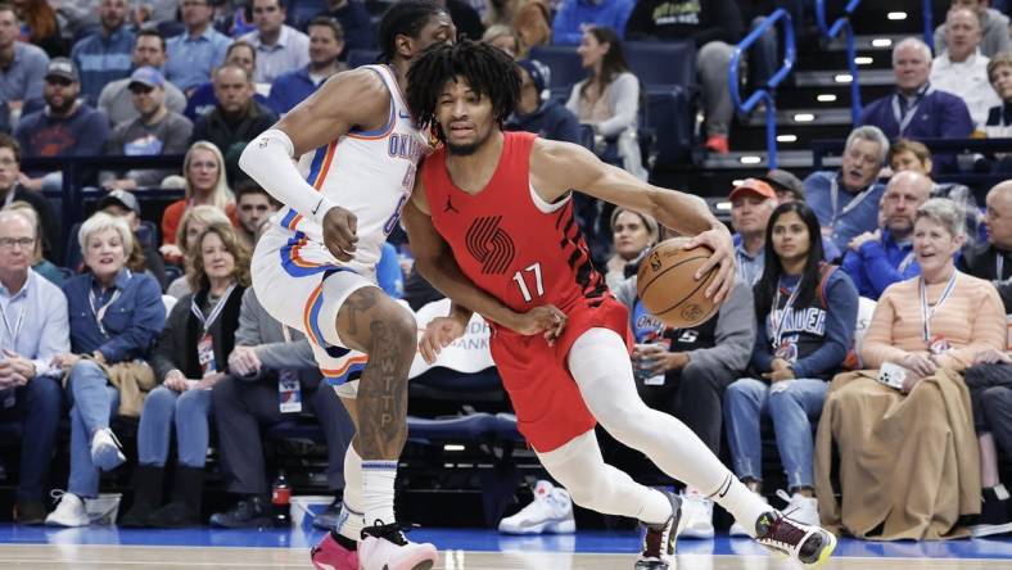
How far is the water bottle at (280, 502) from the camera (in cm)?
1490.7
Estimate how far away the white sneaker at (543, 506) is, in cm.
1398.1
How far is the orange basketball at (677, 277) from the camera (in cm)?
899.9
